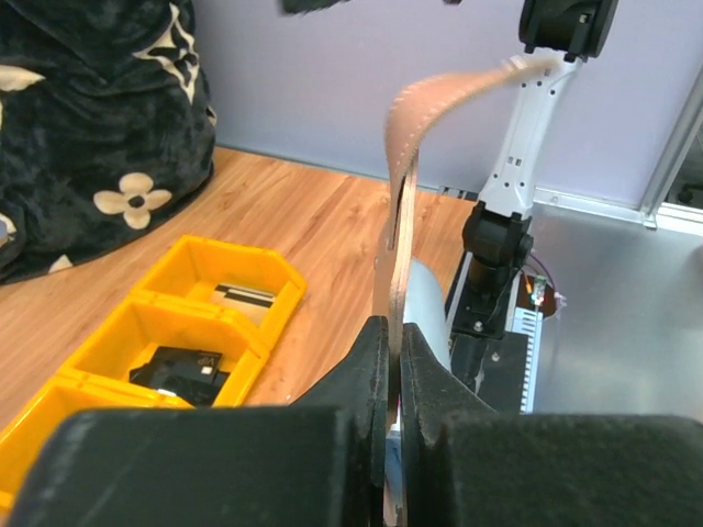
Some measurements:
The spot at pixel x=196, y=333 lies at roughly 59 centimetres from the camera.
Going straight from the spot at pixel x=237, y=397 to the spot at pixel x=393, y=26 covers 64 centimetres.
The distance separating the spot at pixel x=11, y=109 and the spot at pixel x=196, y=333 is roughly 40 centimetres.
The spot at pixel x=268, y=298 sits 68 centimetres from the camera.
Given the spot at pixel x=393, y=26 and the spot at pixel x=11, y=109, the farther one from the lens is the spot at pixel x=393, y=26.
